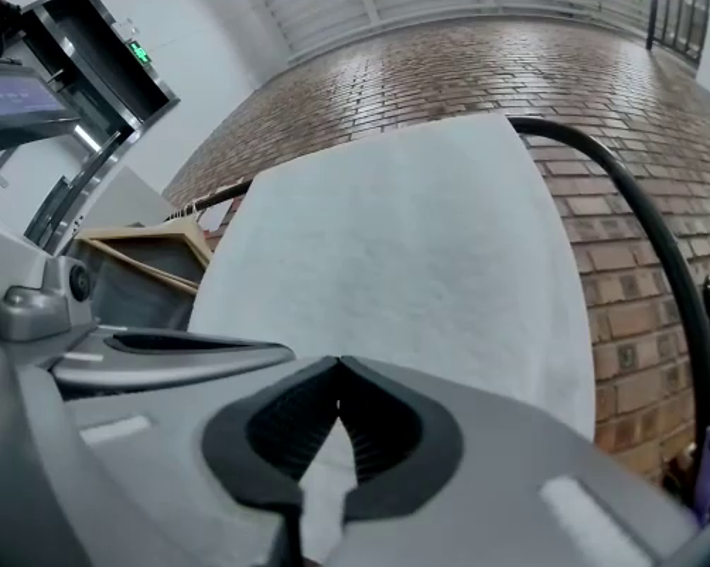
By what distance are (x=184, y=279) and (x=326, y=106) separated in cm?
108.7

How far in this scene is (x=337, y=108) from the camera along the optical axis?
838 millimetres

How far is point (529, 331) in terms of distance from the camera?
0.121 m

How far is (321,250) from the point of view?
8.19 inches

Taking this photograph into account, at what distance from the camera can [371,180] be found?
0.224 meters

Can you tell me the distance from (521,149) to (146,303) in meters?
0.677

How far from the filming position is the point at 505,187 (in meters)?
0.163

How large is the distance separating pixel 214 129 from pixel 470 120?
299.2cm

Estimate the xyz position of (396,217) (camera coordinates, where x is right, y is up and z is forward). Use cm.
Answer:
(4.0, 6.2, 19.3)

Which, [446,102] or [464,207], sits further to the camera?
[446,102]

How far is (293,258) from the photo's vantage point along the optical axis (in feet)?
0.712

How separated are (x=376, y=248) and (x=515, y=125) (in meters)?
0.252

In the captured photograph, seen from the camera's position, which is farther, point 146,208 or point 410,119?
point 146,208

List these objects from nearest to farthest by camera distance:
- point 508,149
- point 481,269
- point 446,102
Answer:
point 481,269 → point 508,149 → point 446,102

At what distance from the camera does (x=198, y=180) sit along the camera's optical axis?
111.2 centimetres

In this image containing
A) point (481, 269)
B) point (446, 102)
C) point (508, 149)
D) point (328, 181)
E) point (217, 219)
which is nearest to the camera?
point (481, 269)

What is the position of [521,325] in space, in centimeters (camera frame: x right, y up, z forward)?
(11.0, -3.1, 12.5)

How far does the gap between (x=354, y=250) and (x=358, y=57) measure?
2341 mm

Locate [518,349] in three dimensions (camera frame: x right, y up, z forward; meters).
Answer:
(0.105, -0.045, 0.120)

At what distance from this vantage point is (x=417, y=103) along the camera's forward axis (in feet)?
2.094

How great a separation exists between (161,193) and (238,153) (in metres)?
1.273

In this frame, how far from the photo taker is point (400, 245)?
180mm
